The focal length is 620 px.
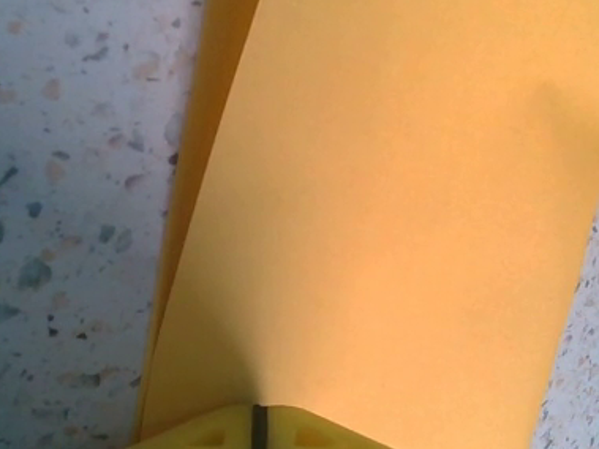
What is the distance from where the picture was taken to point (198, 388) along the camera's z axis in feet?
0.279

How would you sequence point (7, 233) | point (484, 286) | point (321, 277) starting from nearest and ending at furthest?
point (7, 233) < point (321, 277) < point (484, 286)

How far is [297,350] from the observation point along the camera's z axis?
95mm

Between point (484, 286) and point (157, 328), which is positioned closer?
point (157, 328)

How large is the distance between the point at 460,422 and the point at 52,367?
0.091 m

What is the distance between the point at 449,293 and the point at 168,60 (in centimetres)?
7.0

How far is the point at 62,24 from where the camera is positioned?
2.40 inches

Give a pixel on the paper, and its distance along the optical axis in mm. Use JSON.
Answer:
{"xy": [425, 152], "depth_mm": 99}

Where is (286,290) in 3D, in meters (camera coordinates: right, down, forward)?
(-0.002, 0.009, 0.089)

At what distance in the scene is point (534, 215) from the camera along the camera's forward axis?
0.415 ft

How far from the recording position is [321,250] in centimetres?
9.1

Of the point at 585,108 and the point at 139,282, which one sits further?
the point at 585,108

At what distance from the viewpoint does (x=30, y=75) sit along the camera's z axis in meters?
0.060

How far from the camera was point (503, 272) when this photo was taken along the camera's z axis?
12.6 cm

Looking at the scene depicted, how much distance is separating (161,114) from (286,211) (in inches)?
0.90

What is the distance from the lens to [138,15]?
2.59 inches

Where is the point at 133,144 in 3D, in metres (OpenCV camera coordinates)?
(-0.019, -0.009, 0.069)

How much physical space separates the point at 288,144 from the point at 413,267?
0.120 feet
